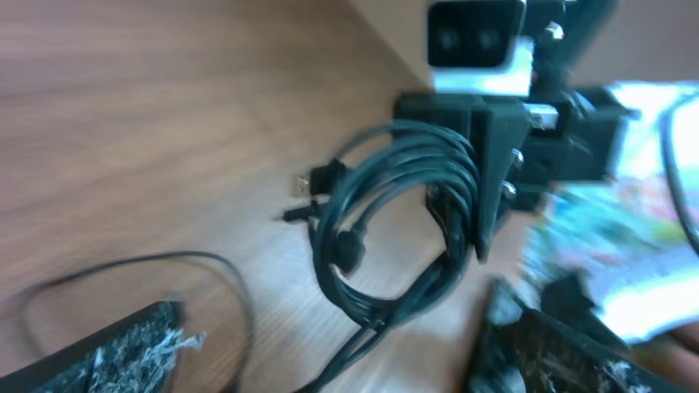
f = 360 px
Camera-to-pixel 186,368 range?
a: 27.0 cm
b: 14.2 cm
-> a
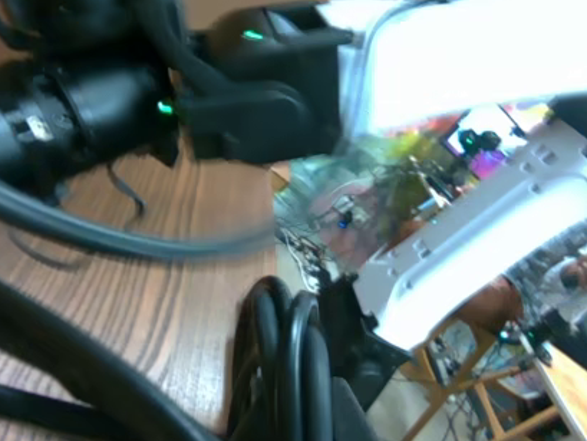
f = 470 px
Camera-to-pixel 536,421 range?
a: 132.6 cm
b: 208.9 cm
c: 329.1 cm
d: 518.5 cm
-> b
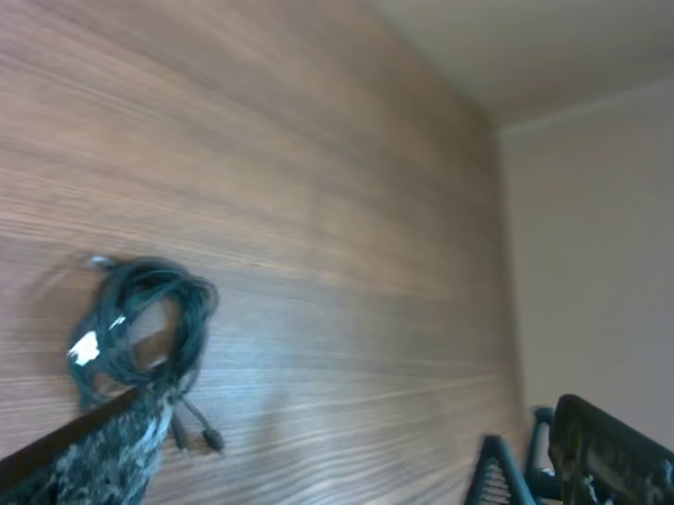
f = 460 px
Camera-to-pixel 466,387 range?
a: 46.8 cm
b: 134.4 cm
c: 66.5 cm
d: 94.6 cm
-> c
